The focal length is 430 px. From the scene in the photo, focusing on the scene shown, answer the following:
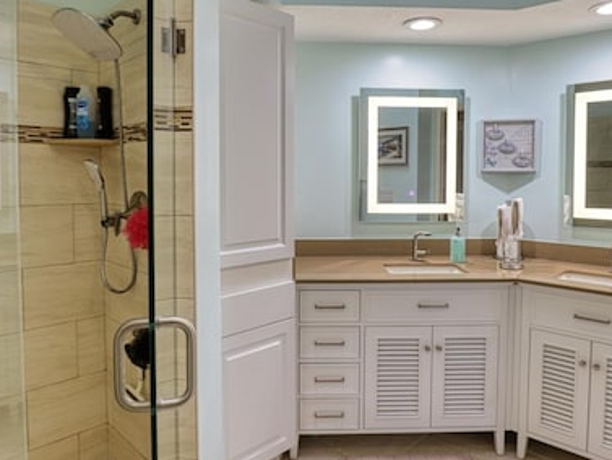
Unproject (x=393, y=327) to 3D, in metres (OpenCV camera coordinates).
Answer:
(0.45, 0.48, 2.22)

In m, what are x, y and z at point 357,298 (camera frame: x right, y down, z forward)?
(0.27, 0.33, 2.20)

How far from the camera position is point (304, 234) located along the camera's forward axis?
8.94 ft

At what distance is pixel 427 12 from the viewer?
209 cm

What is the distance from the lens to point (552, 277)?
2.17m

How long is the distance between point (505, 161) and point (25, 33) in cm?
253

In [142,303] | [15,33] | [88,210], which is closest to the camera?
[142,303]

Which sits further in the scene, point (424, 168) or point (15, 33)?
point (424, 168)

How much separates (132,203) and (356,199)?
1609mm

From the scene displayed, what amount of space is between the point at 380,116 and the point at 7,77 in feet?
6.32

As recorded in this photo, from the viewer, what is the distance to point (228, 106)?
5.89ft

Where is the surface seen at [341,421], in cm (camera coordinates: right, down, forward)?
(19, 96, 227)

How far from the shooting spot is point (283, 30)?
195 centimetres

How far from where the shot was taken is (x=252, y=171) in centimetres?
190

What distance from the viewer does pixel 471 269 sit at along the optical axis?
2.37 metres

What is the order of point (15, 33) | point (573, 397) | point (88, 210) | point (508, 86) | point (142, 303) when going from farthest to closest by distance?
point (508, 86)
point (573, 397)
point (88, 210)
point (15, 33)
point (142, 303)

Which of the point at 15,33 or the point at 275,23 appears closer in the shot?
the point at 15,33

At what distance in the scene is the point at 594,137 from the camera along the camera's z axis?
2391 mm

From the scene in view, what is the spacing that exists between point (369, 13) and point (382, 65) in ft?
1.70

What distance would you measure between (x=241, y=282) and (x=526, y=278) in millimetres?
1391

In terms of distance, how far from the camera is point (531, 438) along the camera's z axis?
7.47 feet

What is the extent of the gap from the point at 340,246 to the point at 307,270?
45cm

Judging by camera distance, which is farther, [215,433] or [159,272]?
[215,433]
